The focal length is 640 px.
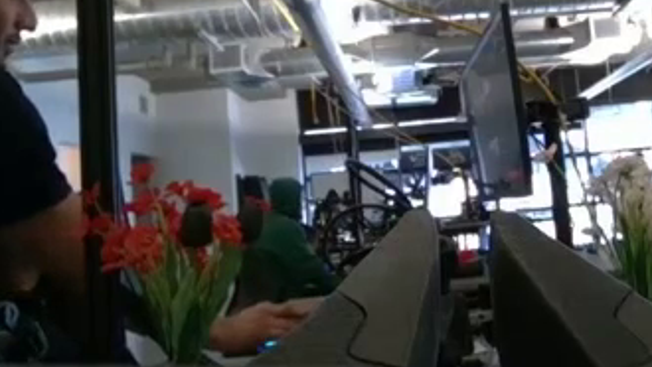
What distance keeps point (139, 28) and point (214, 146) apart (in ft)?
4.213

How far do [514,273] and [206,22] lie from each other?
4.981 m

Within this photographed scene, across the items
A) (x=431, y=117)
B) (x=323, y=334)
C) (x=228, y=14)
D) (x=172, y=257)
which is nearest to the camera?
(x=323, y=334)

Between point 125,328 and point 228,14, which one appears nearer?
point 125,328

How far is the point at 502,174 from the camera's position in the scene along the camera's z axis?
1273 millimetres

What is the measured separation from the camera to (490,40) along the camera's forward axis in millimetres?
1262

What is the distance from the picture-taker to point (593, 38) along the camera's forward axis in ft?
17.074

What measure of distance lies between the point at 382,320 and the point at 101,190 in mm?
737

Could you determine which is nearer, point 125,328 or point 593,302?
point 593,302

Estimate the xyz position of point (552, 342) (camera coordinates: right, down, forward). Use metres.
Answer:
(0.026, 0.018, 0.073)

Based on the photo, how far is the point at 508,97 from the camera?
116.0 centimetres

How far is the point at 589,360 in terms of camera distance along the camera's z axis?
2.45 inches

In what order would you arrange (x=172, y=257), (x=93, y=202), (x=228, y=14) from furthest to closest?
(x=228, y=14)
(x=93, y=202)
(x=172, y=257)

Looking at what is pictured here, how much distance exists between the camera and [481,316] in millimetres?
635

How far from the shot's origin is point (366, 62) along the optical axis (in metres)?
5.422

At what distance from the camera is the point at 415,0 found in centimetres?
452.8

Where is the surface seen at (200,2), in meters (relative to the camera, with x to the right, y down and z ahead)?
(-0.893, -1.310, 4.683)

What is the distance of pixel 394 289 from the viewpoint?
0.077 m

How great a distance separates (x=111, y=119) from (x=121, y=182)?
7.6cm

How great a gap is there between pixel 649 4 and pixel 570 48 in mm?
823

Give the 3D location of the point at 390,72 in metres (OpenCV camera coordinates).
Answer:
(0.561, -0.961, 5.453)

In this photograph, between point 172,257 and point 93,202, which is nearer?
point 172,257

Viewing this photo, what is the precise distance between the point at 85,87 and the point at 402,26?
463.0 centimetres
